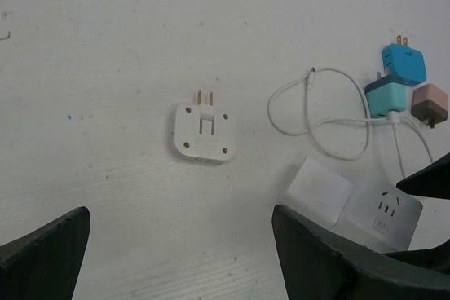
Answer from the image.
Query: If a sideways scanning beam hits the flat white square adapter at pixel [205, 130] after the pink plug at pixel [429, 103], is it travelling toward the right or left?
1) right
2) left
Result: 2
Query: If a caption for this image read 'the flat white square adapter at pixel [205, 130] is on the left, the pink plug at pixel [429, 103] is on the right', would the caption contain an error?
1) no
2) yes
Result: 1
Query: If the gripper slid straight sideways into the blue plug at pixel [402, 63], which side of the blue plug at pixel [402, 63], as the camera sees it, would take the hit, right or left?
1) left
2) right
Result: 1
